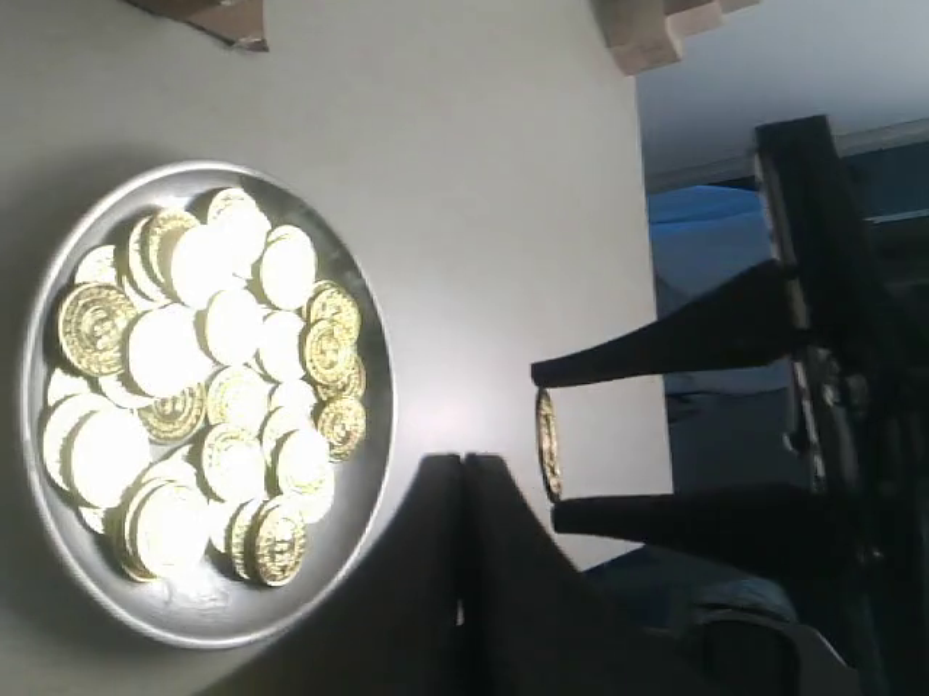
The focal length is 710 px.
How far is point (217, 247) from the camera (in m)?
0.306
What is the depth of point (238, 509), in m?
0.304
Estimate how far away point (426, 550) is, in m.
0.085
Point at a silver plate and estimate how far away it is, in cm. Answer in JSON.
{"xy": [205, 609], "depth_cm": 28.3}
